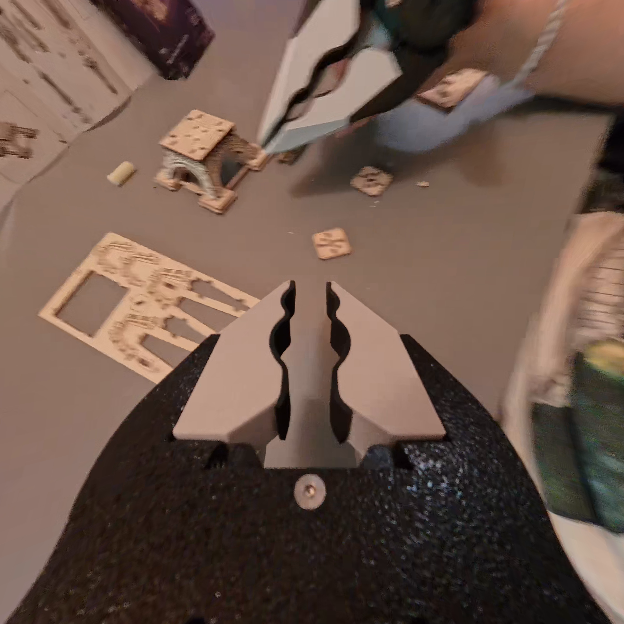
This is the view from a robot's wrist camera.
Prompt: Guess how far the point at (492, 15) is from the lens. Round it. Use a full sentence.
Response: The distance between the lens and the point at (492, 15) is 19 centimeters.

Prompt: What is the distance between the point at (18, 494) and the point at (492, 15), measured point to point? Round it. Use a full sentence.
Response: As the crow flies, the point at (18, 494) to the point at (492, 15) is 47 centimeters.

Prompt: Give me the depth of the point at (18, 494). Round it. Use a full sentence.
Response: The camera is separated from the point at (18, 494) by 18 centimeters.

